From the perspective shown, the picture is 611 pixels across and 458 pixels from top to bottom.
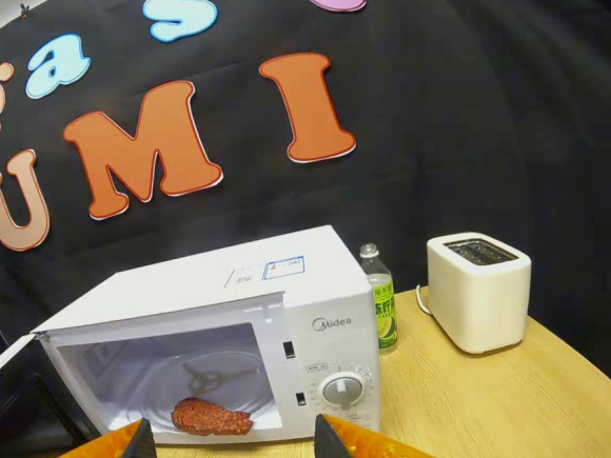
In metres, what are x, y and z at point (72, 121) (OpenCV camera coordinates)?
(-0.566, -0.343, 0.676)

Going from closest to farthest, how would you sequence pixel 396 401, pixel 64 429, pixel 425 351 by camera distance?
pixel 64 429, pixel 396 401, pixel 425 351

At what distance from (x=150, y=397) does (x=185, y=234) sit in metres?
0.47

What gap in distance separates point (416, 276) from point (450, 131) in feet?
1.43

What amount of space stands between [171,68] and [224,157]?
1.032 feet

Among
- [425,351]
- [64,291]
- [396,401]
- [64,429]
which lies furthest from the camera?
[64,291]

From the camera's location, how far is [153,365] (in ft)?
1.75

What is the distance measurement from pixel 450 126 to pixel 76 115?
0.95m

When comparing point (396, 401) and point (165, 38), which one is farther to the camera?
point (165, 38)

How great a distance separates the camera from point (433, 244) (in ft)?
2.08

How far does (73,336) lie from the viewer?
0.969 ft

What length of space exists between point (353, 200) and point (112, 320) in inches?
25.33

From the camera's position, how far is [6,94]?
0.60 metres

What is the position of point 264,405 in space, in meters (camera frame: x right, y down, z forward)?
(-0.043, 0.264, 0.389)

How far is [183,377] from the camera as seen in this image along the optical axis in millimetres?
485

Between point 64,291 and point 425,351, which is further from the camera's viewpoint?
point 64,291

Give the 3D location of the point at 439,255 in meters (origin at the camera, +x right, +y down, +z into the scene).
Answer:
(0.245, 0.045, 0.577)

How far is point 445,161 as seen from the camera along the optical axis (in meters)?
0.81

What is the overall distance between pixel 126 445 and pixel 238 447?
1.141 feet

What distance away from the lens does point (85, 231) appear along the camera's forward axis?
72.3 centimetres

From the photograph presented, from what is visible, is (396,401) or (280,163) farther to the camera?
(280,163)

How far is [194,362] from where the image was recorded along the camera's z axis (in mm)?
531

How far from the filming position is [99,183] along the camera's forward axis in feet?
2.35
